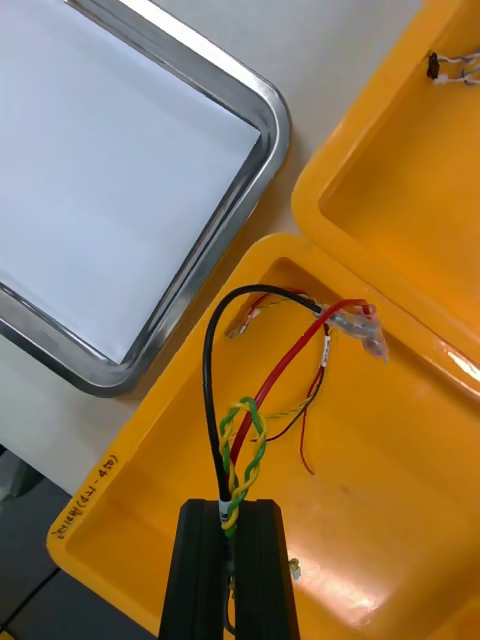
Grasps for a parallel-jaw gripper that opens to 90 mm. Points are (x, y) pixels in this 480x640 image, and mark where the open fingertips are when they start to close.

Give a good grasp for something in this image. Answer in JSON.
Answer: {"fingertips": [[342, 368], [365, 272]]}

